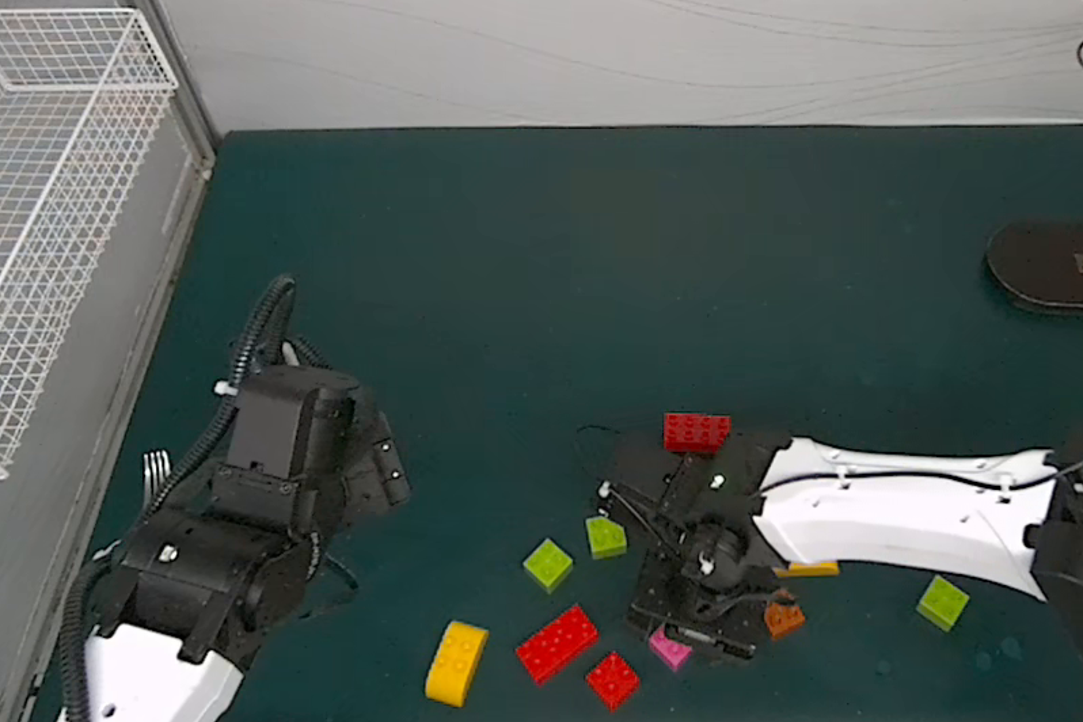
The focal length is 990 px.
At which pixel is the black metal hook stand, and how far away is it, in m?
(1053, 263), 1.100 m
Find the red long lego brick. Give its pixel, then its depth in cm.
(551, 652), 82.6 cm
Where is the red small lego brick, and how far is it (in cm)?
(614, 680), 81.3 cm
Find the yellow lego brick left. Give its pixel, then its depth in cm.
(462, 646), 83.2 cm
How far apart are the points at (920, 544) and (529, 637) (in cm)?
42.0
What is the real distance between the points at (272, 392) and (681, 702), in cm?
46.8
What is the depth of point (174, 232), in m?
1.201
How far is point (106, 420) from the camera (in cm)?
104.7
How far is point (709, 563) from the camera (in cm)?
62.4
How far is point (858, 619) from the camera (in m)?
0.861
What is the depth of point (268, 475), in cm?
55.1
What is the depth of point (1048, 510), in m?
0.496
